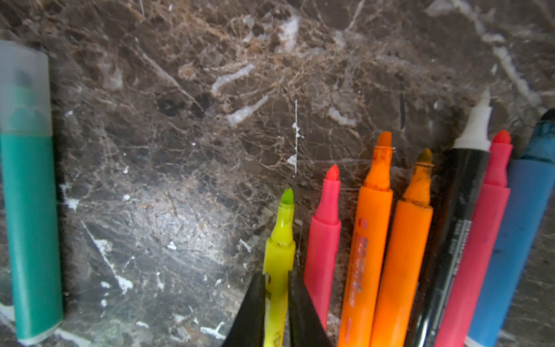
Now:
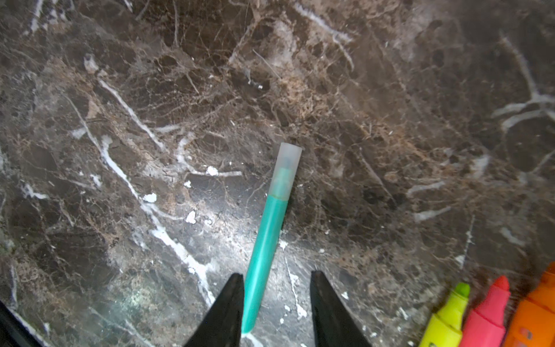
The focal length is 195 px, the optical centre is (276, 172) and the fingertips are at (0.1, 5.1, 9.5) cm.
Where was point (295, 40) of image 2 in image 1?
out of view
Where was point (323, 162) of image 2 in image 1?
[90, 72]
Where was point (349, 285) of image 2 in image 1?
[172, 231]
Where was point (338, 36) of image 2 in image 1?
out of view
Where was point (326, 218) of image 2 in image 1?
[119, 151]
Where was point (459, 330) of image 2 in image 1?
[289, 245]
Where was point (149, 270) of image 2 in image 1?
out of view
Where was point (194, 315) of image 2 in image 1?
out of view
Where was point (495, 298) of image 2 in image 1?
[327, 194]
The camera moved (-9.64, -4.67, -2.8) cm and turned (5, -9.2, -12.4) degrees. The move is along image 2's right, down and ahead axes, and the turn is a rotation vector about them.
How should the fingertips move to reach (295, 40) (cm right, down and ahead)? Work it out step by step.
Match in image 1: out of view, so can't triangulate
Estimated depth ≈ 13.9 cm
Right of the camera ≈ 1.4 cm
Down from the camera ≈ -8.8 cm
Offset = (right, down, depth) − fingertips = (1.4, -8.8, 13.9) − (0.1, 5.1, 9.5) = (1.3, -13.9, 4.4) cm
Between the fingers? no
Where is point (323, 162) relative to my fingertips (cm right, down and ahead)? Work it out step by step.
Match in image 1: (90, 72)
Lens distortion: small
Without the rotation = (90, 72) rotated by (-5, 9.2, 12.4) degrees = (167, 74)
Parallax in x = 167 − 323 = -156 px
Pixels from centre = 167 − 276 = -109 px
Depth = (focal length × move right − pixels from centre × move ahead) / parallax = (195 × (-9.64) − (-109) × (-2.8)) / (-156) = (-1879.8 − 305.2) / (-156) = -2185 / (-156) = 14.0 cm
Right of the camera = (x − centre x) × depth / focal length = (323 − 276) × 14.0 / 195 = 3.4 cm
Down from the camera = (y − centre y) × depth / focal length = (162 − 172) × 14.0 / 195 = -0.7 cm
Offset = (right, down, depth) − fingertips = (3.4, -0.7, 14.0) − (0.1, 5.1, 9.5) = (3.3, -5.8, 4.5) cm
Between the fingers? no
